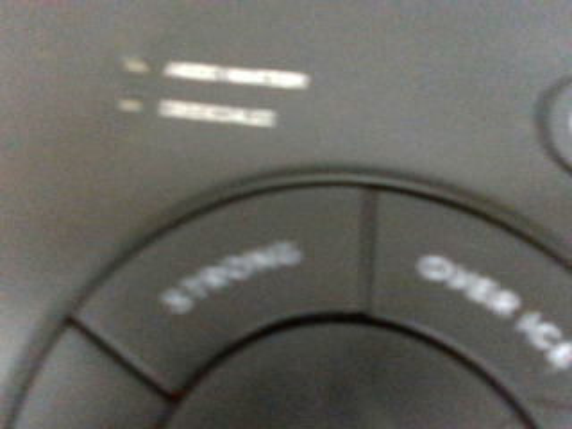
Do you have the keurig machine in sight? yes
How much distance separates the camera from pixel x=515, y=38, in centimeters? No need to be exact. 6 centimetres.
